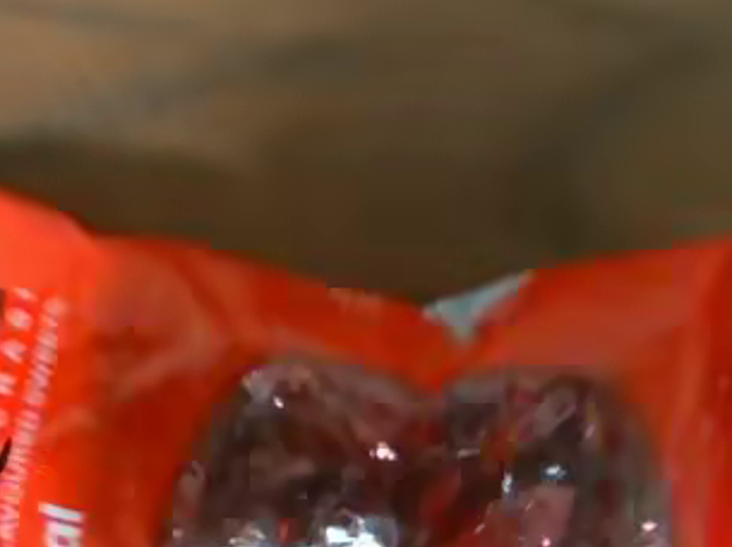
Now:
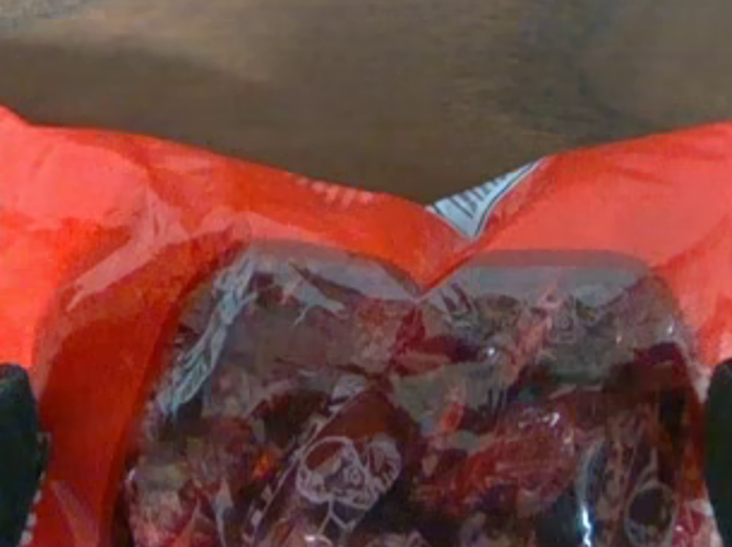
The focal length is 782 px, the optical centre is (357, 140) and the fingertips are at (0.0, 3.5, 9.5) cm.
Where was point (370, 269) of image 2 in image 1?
[376, 379]
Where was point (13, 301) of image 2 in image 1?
[71, 393]
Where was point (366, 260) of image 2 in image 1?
[372, 370]
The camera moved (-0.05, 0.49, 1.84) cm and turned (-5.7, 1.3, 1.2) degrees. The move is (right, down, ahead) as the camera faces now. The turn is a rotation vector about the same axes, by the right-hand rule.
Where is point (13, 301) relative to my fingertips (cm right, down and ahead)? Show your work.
Same point in image 1: (71, 393)
Lens distortion: small
Corrected for the turn = (71, 393) rotated by (5.7, -1.3, -1.2) degrees = (63, 317)
Disparity in x = 63 − 13 = 50 px
Pixels from centre = 63 − 357 = -294 px
Depth = (focal length × move right − pixels from centre × move ahead) ÷ disparity = (782 × (-0.05) − (-294) × 1.84) ÷ 50 = (-39.1 − (-540.96)) ÷ 50 = 501.86 ÷ 50 = 10.0 cm
Right of the camera = (x − centre x) × depth ÷ focal length = (13 − 357) × 10.0 ÷ 782 = -4.4 cm
Down from the camera = (y − centre y) × depth ÷ focal length = (301 − 140) × 10.0 ÷ 782 = 2.1 cm
Offset = (right, down, depth) − fingertips = (-4.4, 2.1, 10.0) − (0.0, 3.5, 9.5) = (-4.4, -1.4, 0.5) cm
Between the fingers? maybe
